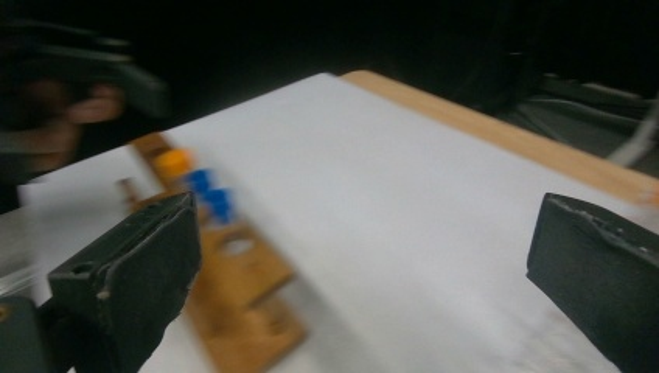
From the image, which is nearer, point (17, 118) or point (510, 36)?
point (17, 118)

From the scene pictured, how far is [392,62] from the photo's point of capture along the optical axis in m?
1.626

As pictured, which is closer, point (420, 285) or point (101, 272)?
point (101, 272)

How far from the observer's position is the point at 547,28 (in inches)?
56.94

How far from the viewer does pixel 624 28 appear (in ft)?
5.396

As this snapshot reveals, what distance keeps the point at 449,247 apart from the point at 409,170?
0.124 metres

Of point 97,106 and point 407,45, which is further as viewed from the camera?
point 407,45

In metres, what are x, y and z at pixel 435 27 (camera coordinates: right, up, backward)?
(0.459, 0.682, -1.444)

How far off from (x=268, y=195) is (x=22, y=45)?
9.46 inches

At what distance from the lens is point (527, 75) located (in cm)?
155.8

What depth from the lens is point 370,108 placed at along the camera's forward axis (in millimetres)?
540

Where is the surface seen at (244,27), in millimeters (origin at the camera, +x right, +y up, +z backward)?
(-270, 509, -1078)

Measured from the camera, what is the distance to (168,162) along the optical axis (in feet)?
0.765

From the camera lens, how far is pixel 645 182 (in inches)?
15.52

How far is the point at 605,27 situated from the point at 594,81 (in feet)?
0.897

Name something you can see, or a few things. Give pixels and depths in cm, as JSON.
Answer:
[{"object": "wooden rack", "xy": [233, 286], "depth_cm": 20.0}]

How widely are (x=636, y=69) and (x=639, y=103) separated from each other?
0.565 ft

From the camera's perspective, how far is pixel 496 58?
1.447m
